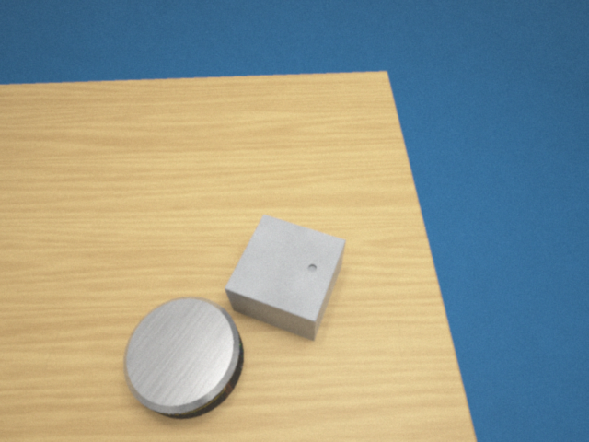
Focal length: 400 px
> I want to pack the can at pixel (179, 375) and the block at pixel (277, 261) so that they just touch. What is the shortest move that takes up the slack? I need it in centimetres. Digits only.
0.9
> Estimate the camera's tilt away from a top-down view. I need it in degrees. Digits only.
34
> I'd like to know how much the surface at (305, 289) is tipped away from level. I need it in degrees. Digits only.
0
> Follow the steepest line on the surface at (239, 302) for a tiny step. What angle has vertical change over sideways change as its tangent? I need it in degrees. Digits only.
90
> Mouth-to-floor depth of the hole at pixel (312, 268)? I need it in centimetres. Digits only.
0.3
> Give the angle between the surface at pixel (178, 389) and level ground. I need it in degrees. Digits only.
0
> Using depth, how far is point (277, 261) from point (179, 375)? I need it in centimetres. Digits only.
10.8
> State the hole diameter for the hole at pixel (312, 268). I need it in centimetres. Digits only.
0.7
